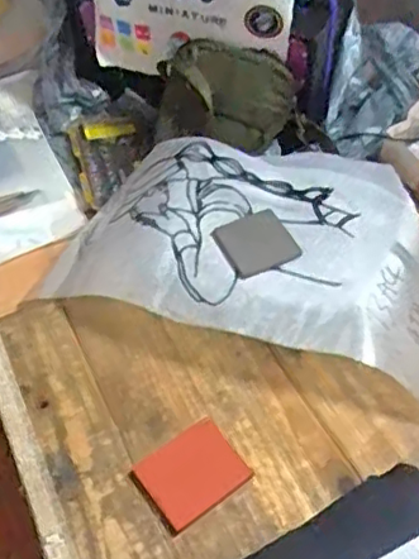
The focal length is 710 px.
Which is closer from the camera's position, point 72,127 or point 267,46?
point 267,46

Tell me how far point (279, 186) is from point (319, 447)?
0.315 m

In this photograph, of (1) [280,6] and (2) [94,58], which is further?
(2) [94,58]

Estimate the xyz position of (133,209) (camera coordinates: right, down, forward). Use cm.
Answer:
(-9.4, -8.7, 87.3)

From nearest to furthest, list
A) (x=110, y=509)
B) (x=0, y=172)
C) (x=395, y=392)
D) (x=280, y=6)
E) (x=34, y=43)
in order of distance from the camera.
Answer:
1. (x=110, y=509)
2. (x=395, y=392)
3. (x=280, y=6)
4. (x=0, y=172)
5. (x=34, y=43)

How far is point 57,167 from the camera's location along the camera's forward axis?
106.3 centimetres

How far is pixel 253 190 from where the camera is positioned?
0.861 metres

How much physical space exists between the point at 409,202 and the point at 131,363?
381 mm

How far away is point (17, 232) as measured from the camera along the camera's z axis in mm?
1019

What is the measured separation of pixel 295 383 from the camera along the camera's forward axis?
2.523 feet

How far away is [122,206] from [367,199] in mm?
306

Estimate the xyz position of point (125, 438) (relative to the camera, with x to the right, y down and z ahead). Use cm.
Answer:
(-8.5, 16.1, 73.4)

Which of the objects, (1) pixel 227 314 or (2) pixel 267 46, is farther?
(2) pixel 267 46

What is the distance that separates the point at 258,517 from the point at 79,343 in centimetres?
28.0

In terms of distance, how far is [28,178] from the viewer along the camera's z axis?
1.042 m

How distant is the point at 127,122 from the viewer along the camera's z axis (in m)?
1.067

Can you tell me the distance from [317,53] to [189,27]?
18.2cm

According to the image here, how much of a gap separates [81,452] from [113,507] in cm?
6.7

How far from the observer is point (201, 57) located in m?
0.961

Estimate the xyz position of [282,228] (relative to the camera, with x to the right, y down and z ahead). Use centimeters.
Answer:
(8.6, -6.0, 82.9)

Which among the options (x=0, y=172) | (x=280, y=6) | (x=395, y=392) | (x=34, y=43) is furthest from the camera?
(x=34, y=43)

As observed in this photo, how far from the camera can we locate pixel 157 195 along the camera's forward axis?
86.0cm

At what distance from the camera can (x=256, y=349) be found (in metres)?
0.794
